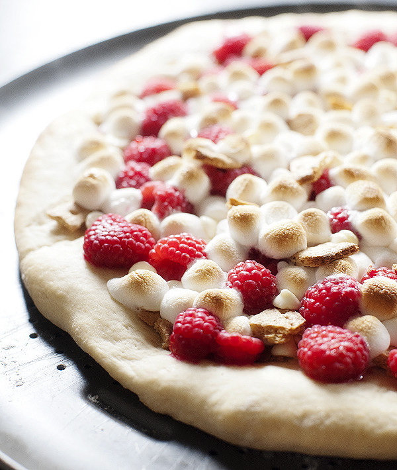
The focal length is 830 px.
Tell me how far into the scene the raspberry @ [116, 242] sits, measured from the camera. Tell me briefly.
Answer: The raspberry @ [116, 242] sits about 10.2 in away.
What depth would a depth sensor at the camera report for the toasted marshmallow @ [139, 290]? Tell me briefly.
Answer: The depth is 9.8 in.
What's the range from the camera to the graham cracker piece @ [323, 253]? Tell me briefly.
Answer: Approximately 9.7 in.
